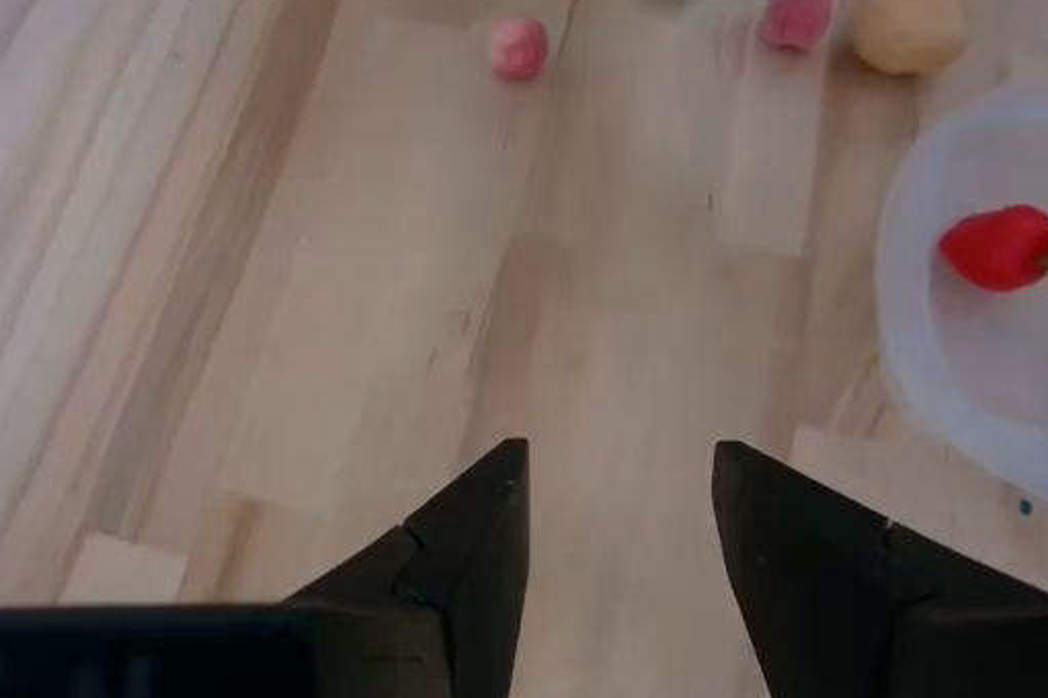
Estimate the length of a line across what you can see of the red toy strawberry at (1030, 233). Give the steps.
Actual size ~ 3.3 cm
Edge pixels: (1029, 283), (1032, 205)
Size in pixels = sqrt((1032 - 1029)**2 + (283 - 205)**2) = 78 px
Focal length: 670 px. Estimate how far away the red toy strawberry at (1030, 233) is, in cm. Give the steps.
Distance = focal length * actual size / size in pixels = 670 * 3.3 / 78 = 28.3 cm
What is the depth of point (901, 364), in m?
0.280
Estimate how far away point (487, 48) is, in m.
0.335
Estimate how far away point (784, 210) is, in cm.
32.0
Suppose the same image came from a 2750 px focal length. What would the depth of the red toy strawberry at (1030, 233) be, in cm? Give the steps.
Distance = focal length * actual size / size in pixels = 2750 * 3.3 / 78 = 116.3 cm
